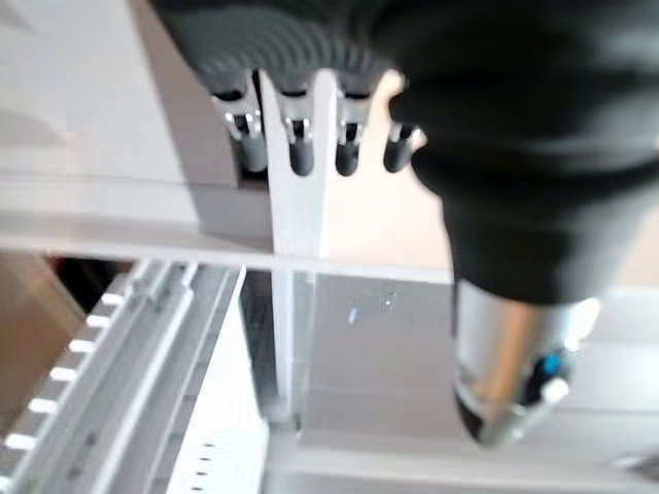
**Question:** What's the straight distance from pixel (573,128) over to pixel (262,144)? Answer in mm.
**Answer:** 140 millimetres

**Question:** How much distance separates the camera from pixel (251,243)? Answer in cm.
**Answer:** 33.7 centimetres

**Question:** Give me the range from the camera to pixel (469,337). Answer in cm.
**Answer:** 8.1 centimetres

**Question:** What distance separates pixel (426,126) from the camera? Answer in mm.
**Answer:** 63 millimetres

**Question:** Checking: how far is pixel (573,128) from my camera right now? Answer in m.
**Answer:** 0.047 metres

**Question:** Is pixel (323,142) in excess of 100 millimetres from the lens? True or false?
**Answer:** True

